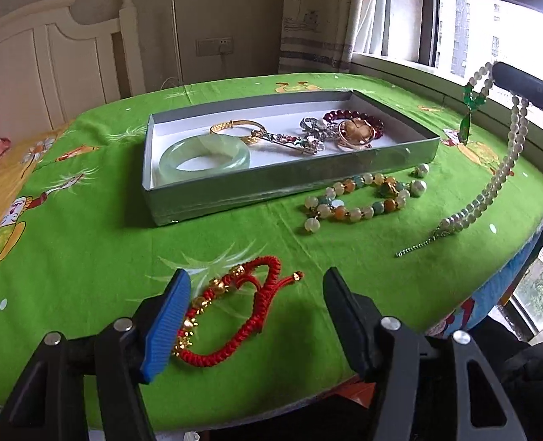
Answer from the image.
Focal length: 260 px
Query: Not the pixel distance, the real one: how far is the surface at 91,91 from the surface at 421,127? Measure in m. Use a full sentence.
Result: As the crow flies, the surface at 91,91 to the surface at 421,127 is 1.252 meters.
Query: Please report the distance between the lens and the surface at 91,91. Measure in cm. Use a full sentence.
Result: From the viewpoint of this photo, the surface at 91,91 is 85.8 centimeters away.
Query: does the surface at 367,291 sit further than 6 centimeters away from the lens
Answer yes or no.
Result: Yes.
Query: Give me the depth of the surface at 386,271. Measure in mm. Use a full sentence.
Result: The estimated depth of the surface at 386,271 from the camera is 144 millimeters.
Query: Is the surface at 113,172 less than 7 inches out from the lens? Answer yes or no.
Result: No.
